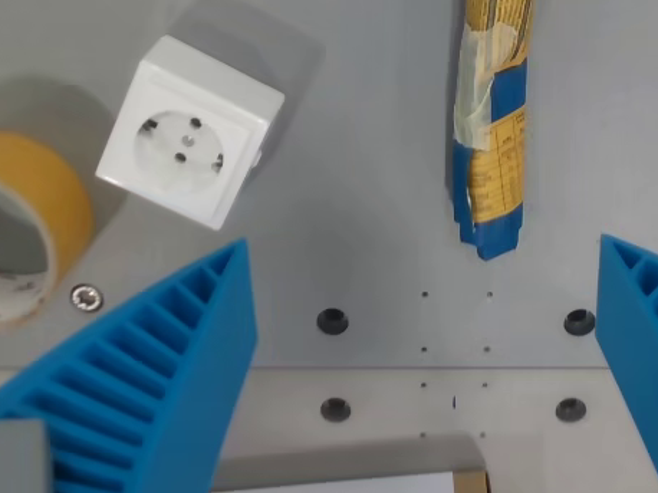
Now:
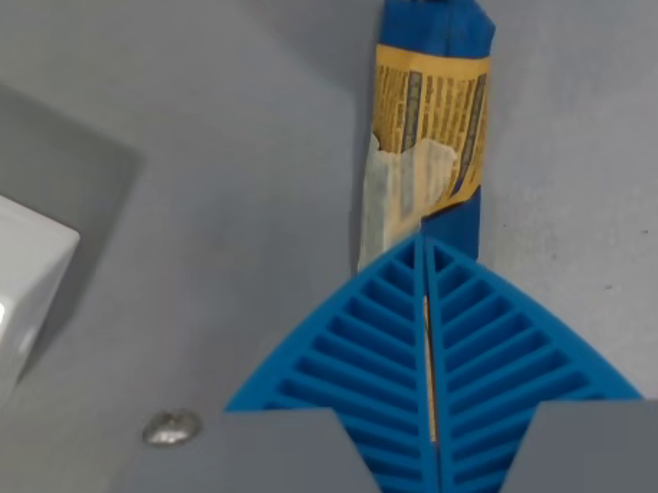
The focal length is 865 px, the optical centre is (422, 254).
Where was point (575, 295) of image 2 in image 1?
[585, 128]
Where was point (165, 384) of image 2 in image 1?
[331, 194]
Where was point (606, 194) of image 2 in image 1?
[603, 61]
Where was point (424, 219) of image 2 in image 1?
[496, 74]
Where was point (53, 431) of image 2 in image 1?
[260, 227]
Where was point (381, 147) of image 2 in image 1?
[472, 29]
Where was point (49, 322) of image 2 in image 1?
[263, 153]
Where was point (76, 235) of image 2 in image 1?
[283, 96]
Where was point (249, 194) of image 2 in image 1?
[386, 67]
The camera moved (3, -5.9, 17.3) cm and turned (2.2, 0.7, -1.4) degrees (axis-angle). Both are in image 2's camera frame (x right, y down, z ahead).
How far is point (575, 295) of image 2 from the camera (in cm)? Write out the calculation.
Same point in image 1: (585, 128)
Lens distortion: small
With the camera's turn undone = (585, 128) rotated by (-2.2, -0.7, 1.4) degrees = (576, 166)
Parallax in y = 166 - 295 = -129 px
Pixels from centre = 166 - 254 = -88 px
Depth = (focal length * move down - pixels from centre * move ahead) / parallax = (865 * (-5.9) - (-88) * 17.3) / (-129) = (-5103.5 - (-1522.4)) / (-129) = -3581.1 / (-129) = 27.8 cm
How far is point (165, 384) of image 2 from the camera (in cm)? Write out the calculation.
Same point in image 1: (331, 194)
Lens distortion: small
With the camera's turn undone = (331, 194) rotated by (-2.2, -0.7, 1.4) degrees = (322, 225)
Parallax in y = 225 - 384 = -159 px
Pixels from centre = 225 - 254 = -29 px
Depth = (focal length * move down - pixels from centre * move ahead) / parallax = (865 * (-5.9) - (-29) * 17.3) / (-159) = (-5103.5 - (-501.7)) / (-159) = -4601.8 / (-159) = 28.9 cm
